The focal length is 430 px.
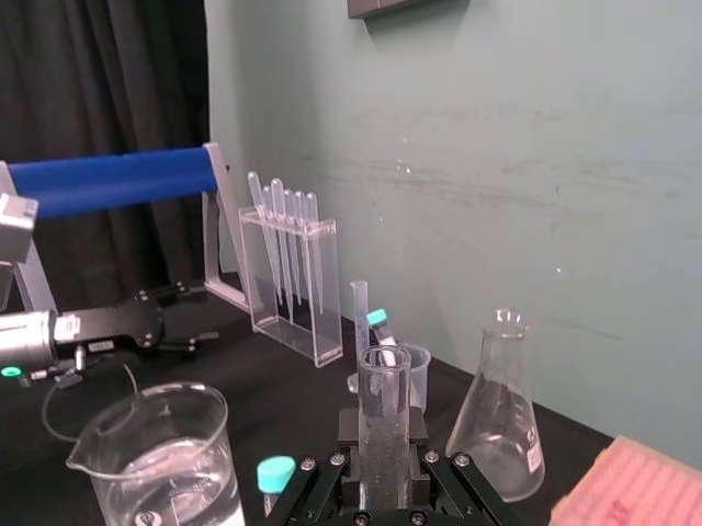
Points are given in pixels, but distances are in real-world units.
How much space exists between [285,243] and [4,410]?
1.297 feet

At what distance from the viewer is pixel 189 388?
0.330 m

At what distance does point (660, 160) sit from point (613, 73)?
13.3 cm

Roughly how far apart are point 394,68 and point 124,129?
0.658m

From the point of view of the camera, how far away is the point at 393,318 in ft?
3.437

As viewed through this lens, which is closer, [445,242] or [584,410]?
[584,410]

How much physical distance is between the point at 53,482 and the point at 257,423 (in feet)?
0.637

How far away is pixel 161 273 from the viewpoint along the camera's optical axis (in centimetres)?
117.2

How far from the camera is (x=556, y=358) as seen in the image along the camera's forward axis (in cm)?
75.3

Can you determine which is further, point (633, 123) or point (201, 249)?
point (201, 249)

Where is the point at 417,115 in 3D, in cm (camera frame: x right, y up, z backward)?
(12.1, 30.1, -84.0)

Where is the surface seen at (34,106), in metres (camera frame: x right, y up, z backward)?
(-0.774, 0.394, -1.032)

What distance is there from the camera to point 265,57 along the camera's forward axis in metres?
1.163

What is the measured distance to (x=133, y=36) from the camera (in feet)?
2.967

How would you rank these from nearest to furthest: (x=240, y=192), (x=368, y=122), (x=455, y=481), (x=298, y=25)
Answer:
1. (x=455, y=481)
2. (x=368, y=122)
3. (x=298, y=25)
4. (x=240, y=192)

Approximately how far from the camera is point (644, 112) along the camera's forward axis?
0.564 meters

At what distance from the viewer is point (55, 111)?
3.377 ft

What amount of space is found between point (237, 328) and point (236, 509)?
397 millimetres

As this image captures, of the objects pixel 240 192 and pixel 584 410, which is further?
pixel 240 192

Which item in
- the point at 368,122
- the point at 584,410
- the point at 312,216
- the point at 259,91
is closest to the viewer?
the point at 312,216

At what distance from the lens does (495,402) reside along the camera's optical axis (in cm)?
35.4

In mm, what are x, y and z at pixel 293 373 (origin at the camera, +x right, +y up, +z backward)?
(-81, -135, -565)

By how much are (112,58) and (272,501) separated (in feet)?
3.509
